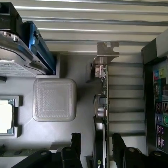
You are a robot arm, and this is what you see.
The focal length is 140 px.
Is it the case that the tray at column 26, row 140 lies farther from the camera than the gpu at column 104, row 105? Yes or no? Yes
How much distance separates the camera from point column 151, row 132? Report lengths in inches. Roughly 8.6in
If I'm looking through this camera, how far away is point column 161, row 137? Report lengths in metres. Roughly 0.205m
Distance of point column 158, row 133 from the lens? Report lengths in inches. Roughly 8.4in
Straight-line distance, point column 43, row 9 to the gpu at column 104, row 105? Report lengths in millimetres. Roughly 210mm
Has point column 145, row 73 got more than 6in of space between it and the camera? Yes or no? Yes
